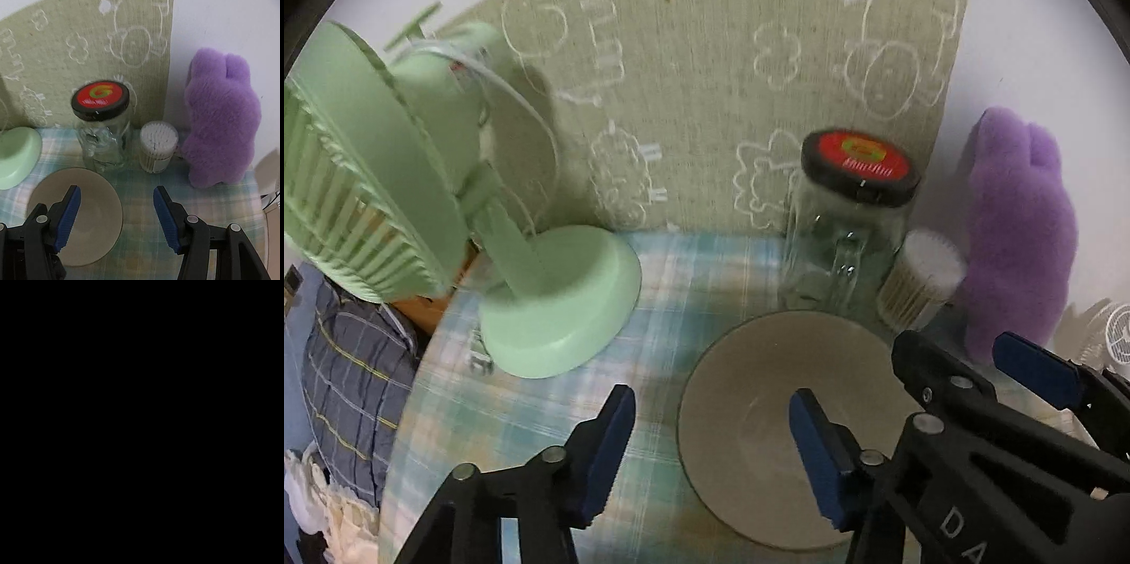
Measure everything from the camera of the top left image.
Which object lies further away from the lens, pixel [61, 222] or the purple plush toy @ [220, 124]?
the purple plush toy @ [220, 124]
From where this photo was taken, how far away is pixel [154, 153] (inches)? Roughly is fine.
9 in
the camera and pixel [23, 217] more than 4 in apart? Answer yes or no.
yes
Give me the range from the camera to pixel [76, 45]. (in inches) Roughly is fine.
8 in
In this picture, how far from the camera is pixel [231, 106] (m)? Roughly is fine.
0.18 m
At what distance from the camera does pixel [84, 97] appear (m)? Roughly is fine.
0.17 m
